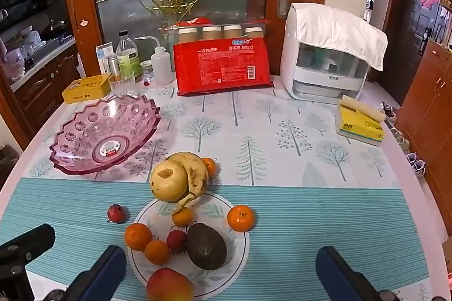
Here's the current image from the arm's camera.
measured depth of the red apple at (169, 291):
10.0 in
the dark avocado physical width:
2.5 in
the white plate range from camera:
15.7 in
